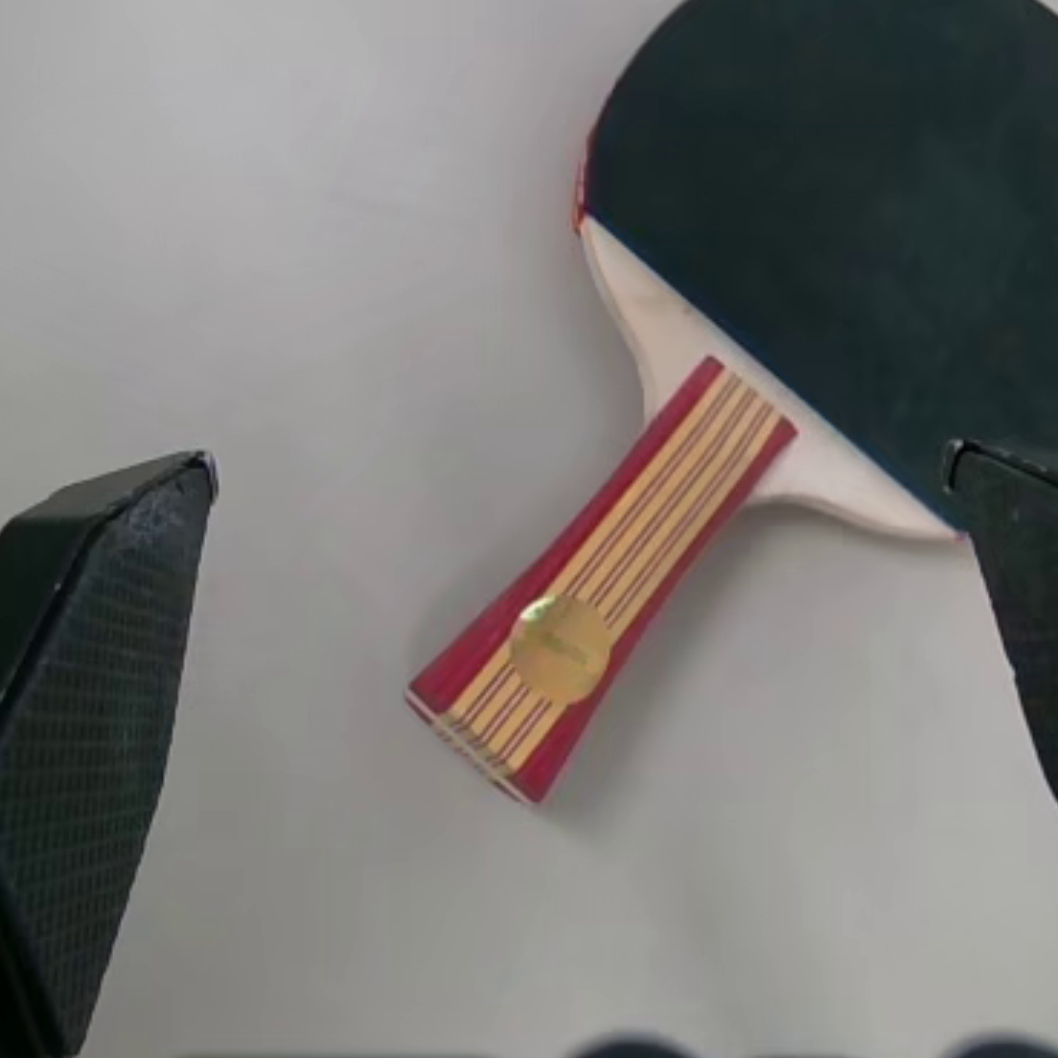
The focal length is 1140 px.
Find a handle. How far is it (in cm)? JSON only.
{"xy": [605, 576], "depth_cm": 22.8}
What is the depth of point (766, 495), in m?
0.250
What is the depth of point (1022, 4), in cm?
31.6
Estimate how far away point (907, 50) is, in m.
0.300
